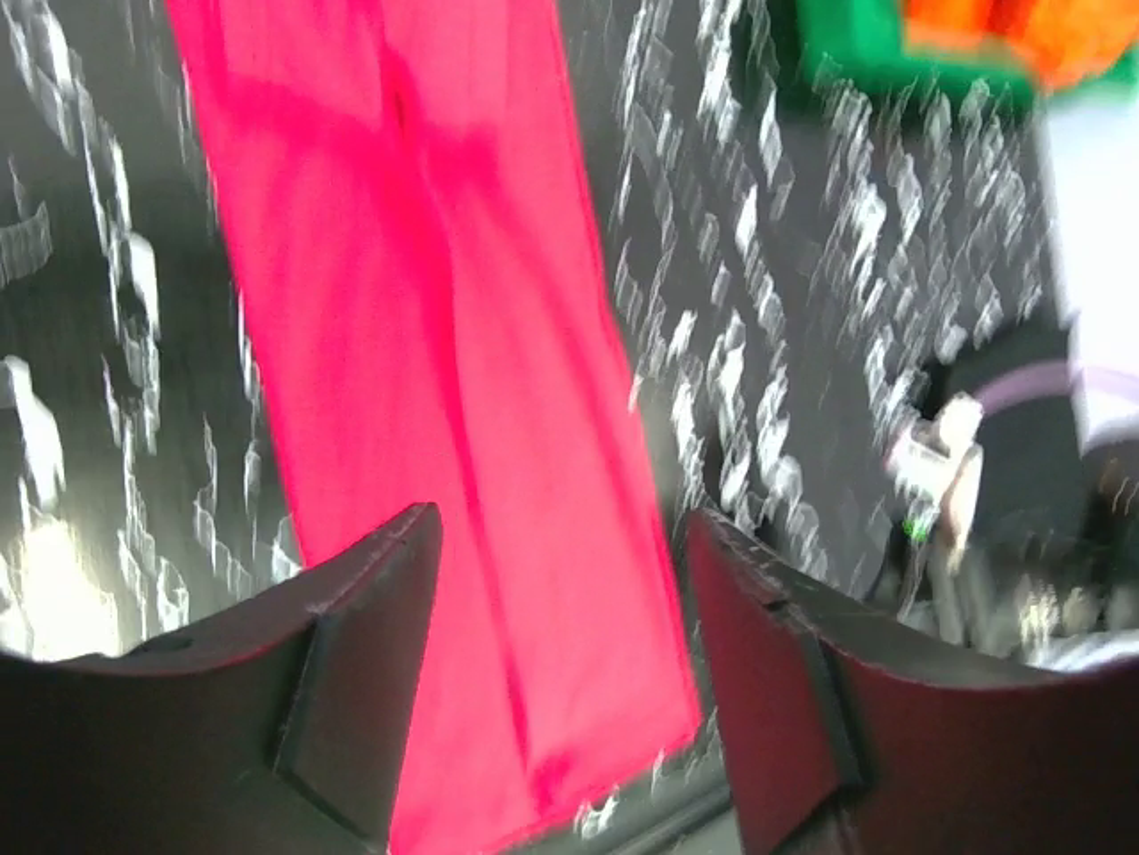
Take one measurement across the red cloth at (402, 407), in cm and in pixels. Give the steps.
Actual span ≈ 20.9 cm
Edges: (275, 438), (623, 354)
Span in the image = √((623 - 275)² + (438 - 354)²) = 358 px
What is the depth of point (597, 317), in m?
0.426
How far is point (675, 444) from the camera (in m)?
0.460
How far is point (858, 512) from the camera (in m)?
0.541
